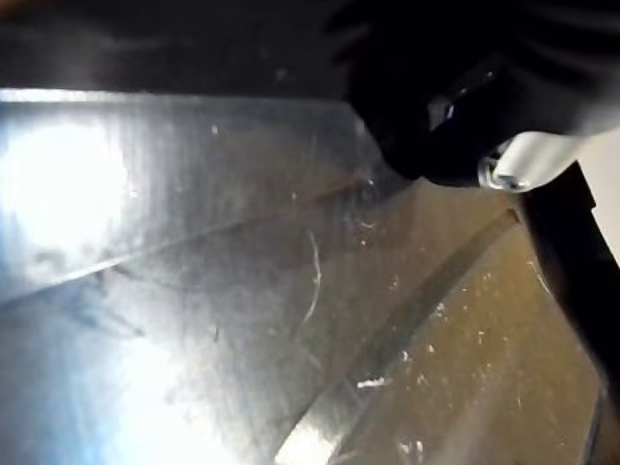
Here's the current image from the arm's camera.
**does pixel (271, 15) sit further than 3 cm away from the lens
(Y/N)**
Y

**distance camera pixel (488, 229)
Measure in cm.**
~14.2 cm

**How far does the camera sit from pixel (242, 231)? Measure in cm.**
~10.7 cm

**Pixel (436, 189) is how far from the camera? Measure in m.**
~0.126 m

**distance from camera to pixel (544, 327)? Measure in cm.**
~17.5 cm

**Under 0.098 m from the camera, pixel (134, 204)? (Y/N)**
Y

